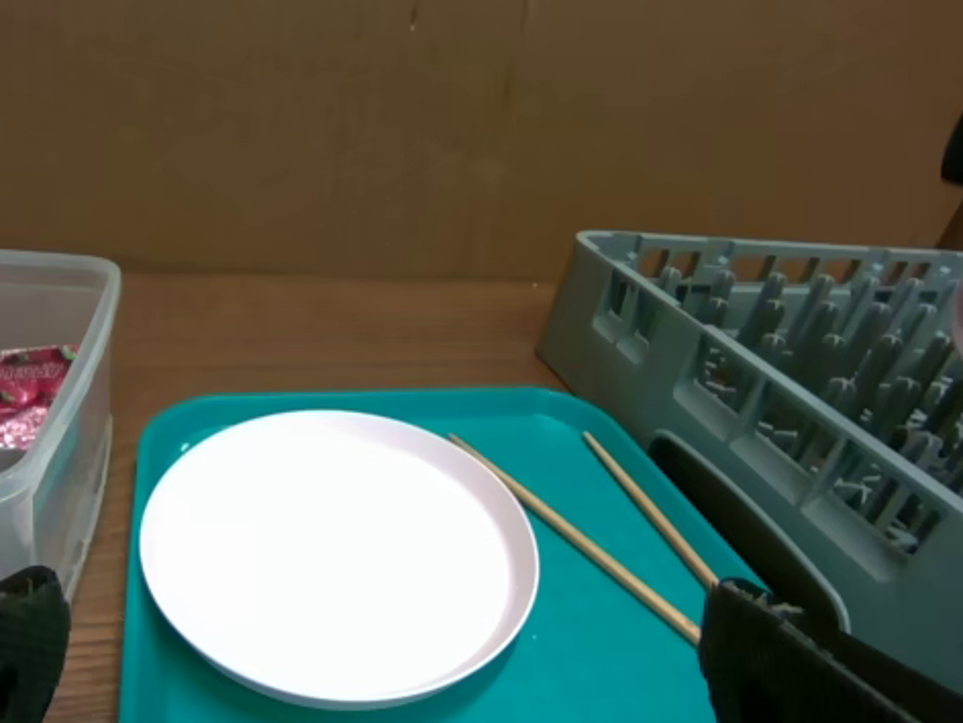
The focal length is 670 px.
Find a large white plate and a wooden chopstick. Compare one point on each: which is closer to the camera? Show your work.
Large white plate: pixel (341, 558), depth ≈ 32.1 cm
Wooden chopstick: pixel (570, 532), depth ≈ 36.0 cm
Depths: 32.1 < 36.0
Closer: large white plate
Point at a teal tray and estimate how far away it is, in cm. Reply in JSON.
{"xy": [596, 670], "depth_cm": 29.1}
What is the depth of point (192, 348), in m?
0.486
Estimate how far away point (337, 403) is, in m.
0.422
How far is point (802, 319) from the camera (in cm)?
55.8
